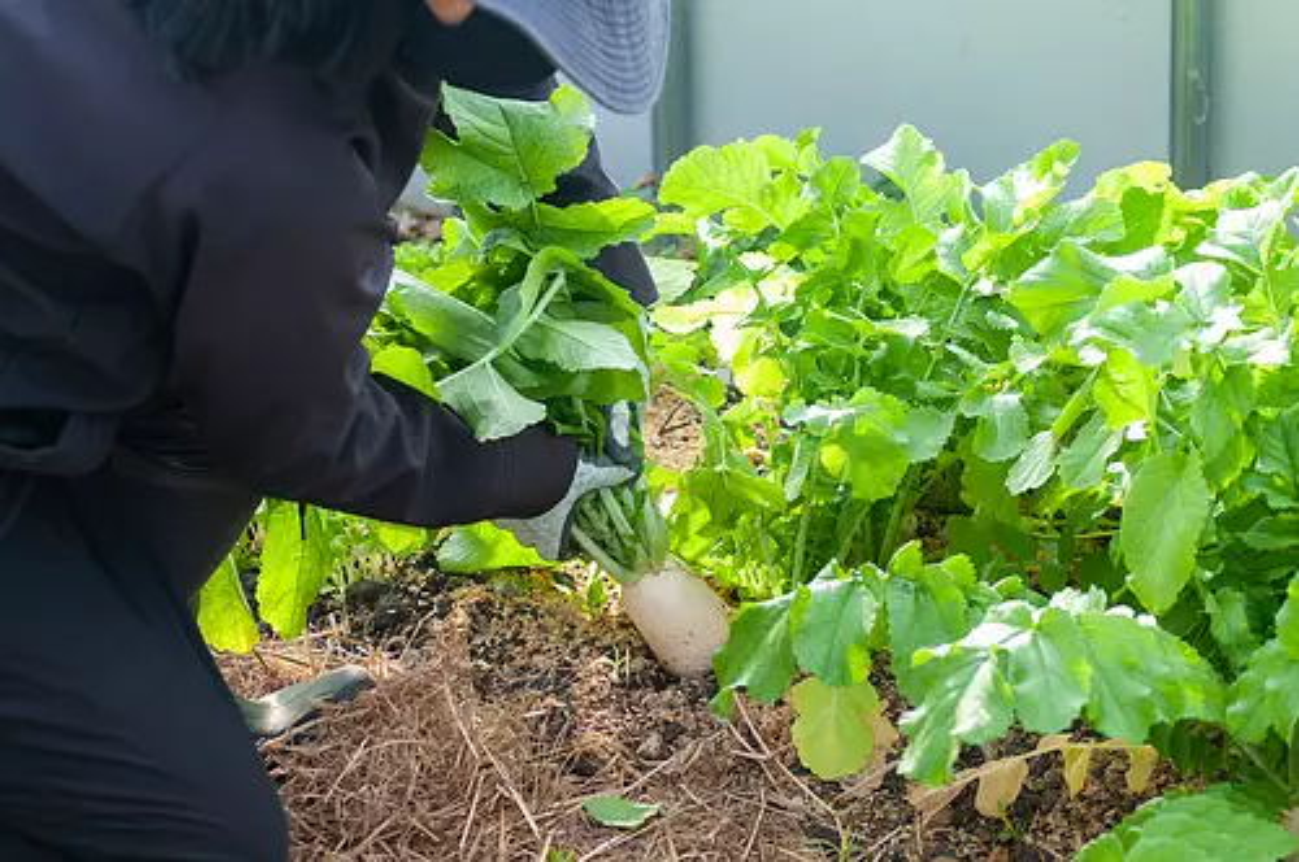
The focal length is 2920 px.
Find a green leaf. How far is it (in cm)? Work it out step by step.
Location: (996, 684)
Edges: (905, 756), (1087, 606)
Span in pixels = √((1087 - 905)² + (756 - 606)²) = 236 px
Physical span ≈ 17.1 cm
Depth = focal length × physical span / span in pixels = 2920 × 17.1 / 236 = 211.6 cm
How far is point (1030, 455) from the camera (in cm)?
244.7
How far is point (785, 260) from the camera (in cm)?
280.1
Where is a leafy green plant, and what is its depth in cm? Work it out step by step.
Location: (515, 359)
Edges: (510, 99), (520, 562)
Span in pixels = √((520 - 510)² + (562 - 99)²) = 463 px
Physical span ≈ 40.0 cm
Depth = focal length × physical span / span in pixels = 2920 × 40.0 / 463 = 252.3 cm
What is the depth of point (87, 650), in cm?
223.1
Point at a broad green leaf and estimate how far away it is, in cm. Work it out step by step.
Location: (507, 146)
Edges: (424, 167), (593, 123)
Span in pixels = √((593 - 424)² + (167 - 123)²) = 175 px
Physical span ≈ 14.9 cm
Depth = focal length × physical span / span in pixels = 2920 × 14.9 / 175 = 248.6 cm
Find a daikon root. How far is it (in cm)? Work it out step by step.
Location: (679, 619)
Edges: (648, 572), (710, 671)
Span in pixels = √((710 - 648)² + (671 - 572)²) = 117 px
Physical span ≈ 11.1 cm
Depth = focal length × physical span / span in pixels = 2920 × 11.1 / 117 = 277.0 cm
